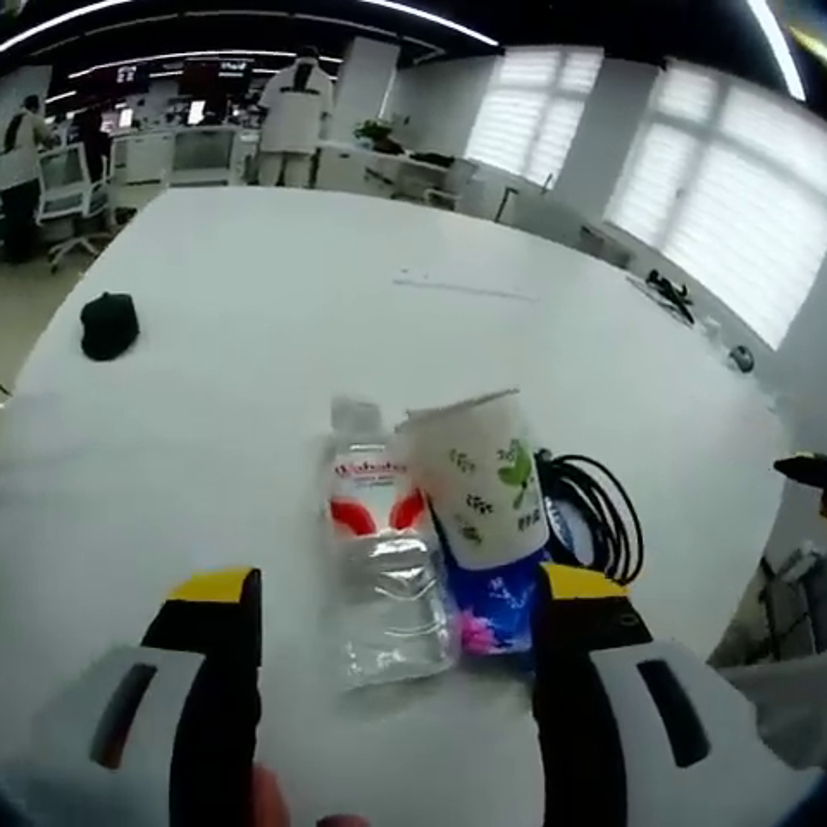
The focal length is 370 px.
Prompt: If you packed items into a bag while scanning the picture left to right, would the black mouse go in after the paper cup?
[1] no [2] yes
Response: [1]

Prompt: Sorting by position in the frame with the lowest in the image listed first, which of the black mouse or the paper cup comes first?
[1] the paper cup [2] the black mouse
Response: [1]

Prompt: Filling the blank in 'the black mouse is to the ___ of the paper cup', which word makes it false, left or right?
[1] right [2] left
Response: [1]

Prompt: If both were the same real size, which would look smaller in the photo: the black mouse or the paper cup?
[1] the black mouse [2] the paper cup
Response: [1]

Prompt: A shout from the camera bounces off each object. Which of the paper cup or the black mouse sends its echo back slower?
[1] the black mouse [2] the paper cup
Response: [1]

